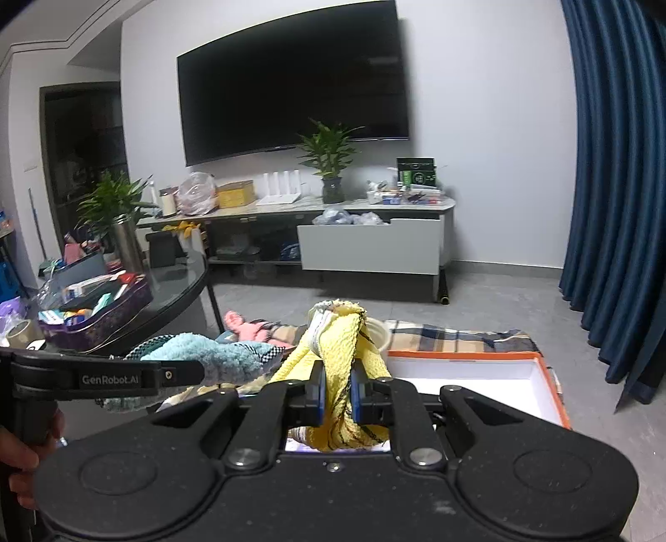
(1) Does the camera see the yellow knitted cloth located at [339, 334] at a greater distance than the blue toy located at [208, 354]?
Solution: No.
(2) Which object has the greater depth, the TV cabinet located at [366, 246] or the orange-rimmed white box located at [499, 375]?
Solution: The TV cabinet.
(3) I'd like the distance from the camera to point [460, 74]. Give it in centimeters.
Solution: ~120.1 cm.
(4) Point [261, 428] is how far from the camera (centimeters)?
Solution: ~6.7 cm.
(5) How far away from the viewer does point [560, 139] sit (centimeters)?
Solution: ~116.7 cm.
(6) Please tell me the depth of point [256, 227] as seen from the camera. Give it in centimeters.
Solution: ~159.5 cm.
